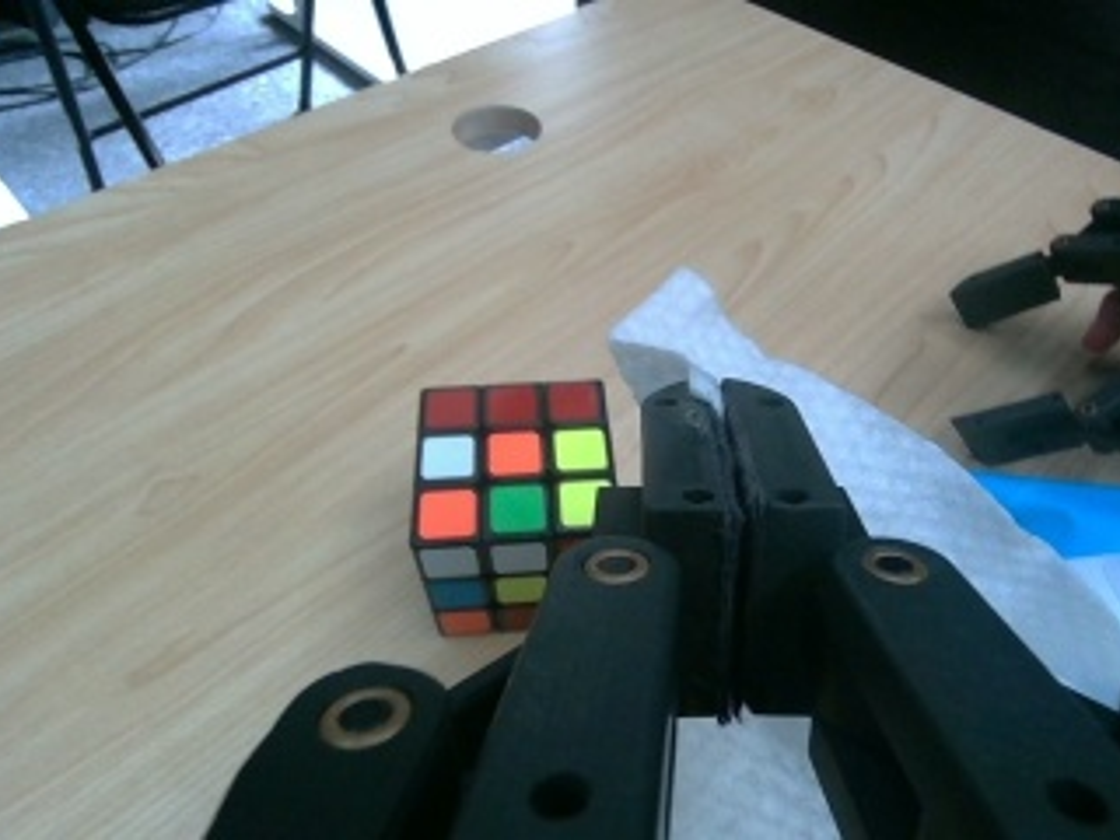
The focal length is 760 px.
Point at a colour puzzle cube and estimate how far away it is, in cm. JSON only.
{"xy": [512, 470], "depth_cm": 21.2}
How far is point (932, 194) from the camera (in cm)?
41.0
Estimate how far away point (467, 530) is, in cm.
20.0
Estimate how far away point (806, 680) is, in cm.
8.2
